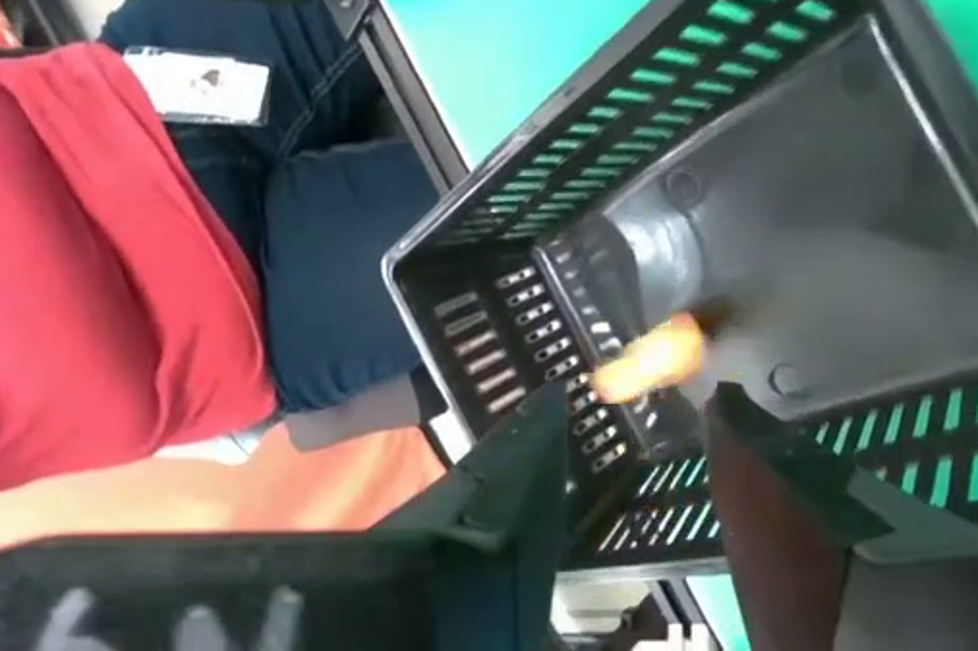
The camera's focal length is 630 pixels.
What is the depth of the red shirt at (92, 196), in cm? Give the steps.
True size ≈ 33.6 cm
Edges: (76, 44), (120, 463)
Size in pixels = sqrt((120 - 76)^2 + (463 - 44)^2) = 421 px
Distance from the camera = focal length * true size / size in pixels = 630 * 33.6 / 421 = 50.3 cm
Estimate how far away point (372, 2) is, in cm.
23.8
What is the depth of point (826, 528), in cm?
6.4
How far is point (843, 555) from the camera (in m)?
0.061
